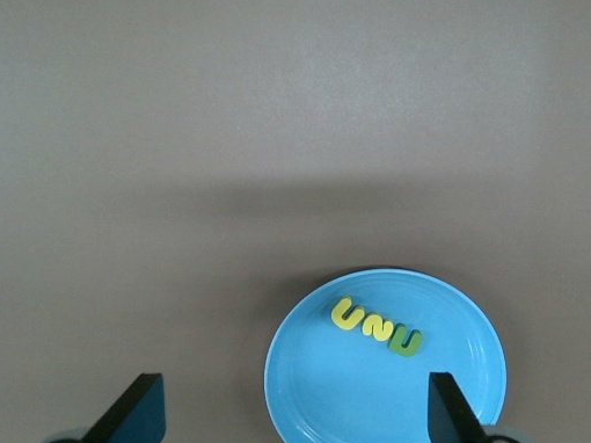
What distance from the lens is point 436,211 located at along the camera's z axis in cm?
35.8

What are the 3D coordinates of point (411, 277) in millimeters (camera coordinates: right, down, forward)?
(93, 45, 352)

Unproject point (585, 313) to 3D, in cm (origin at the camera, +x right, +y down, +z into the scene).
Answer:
(24.5, 7.8, 36.3)

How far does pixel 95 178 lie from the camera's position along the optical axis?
0.38m

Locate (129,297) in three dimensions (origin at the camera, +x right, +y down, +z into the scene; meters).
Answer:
(-0.142, 0.065, 0.395)

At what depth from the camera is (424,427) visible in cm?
38.5

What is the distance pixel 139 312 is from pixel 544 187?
1.159ft

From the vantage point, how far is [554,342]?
37.0 centimetres

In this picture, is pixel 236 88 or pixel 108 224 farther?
pixel 108 224

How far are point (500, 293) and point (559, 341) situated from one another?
6.8 cm

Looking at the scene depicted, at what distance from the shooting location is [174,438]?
0.42 m

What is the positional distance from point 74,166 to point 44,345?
6.37 inches

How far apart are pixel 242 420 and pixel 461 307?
0.22m

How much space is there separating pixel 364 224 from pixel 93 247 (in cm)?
22.8

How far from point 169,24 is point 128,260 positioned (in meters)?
0.19

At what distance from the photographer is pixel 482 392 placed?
367 mm

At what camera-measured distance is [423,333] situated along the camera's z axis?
0.37 m

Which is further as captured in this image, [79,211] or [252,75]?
[79,211]

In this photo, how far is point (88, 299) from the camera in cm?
39.8

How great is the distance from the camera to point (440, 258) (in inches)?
14.36
